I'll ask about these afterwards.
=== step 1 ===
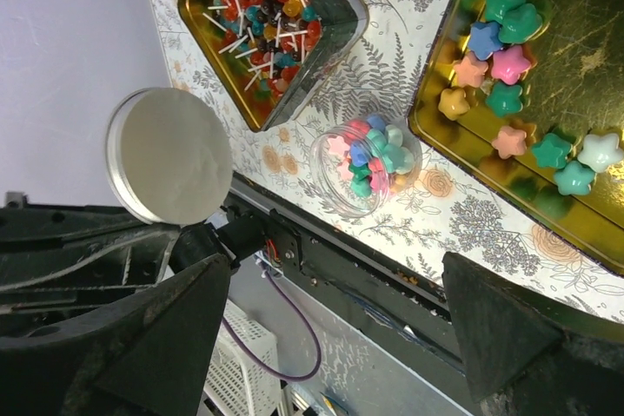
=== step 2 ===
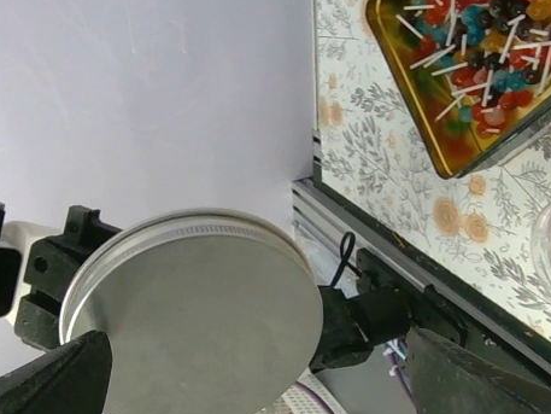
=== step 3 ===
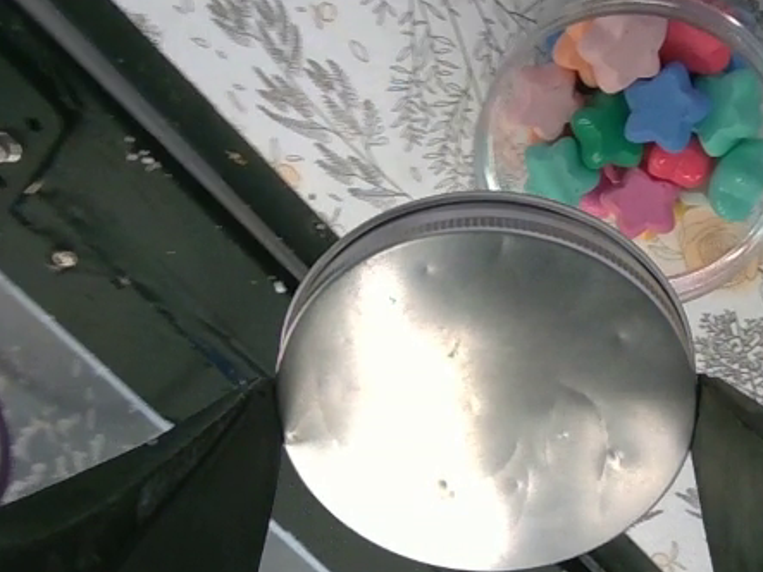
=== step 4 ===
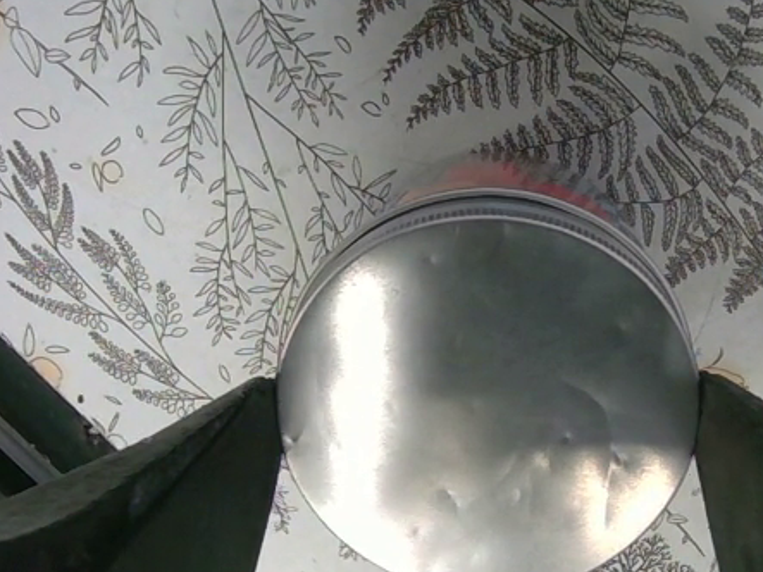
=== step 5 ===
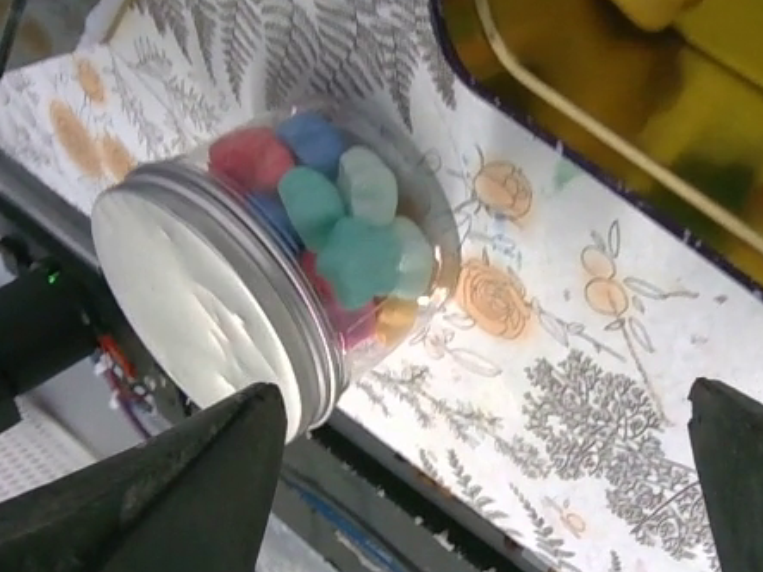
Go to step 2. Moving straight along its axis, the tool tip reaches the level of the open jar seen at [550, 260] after 18.5 cm.
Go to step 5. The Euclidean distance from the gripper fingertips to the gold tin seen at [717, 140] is 6.6 cm.
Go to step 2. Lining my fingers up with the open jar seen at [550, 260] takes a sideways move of 22.6 cm right.
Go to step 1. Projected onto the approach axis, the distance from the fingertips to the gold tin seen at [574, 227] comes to 5.7 cm.
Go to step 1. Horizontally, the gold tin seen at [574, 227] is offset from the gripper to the right.
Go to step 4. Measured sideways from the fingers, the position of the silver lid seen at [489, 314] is 0.1 cm right.
